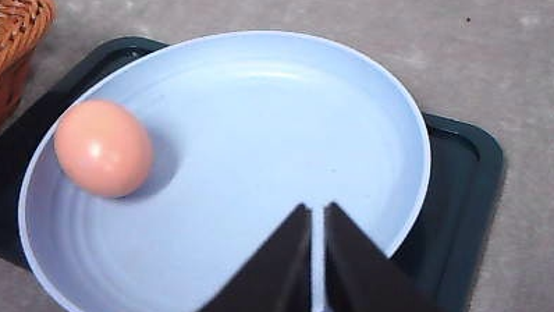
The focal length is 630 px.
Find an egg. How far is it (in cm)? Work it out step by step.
Location: (103, 145)
Endpoints: (66, 111), (140, 185)
Span in the image = √((140 - 66)² + (185 - 111)²) = 105 px
Physical span ≈ 5.2 cm
Depth = focal length · physical span / span in the image = 630 · 5.2 / 105 = 31.2 cm
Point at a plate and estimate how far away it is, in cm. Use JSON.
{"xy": [265, 121], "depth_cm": 35.7}
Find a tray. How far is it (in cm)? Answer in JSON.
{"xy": [440, 250], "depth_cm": 29.7}
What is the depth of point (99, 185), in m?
0.304
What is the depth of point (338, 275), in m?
0.093
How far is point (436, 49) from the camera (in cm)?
41.4
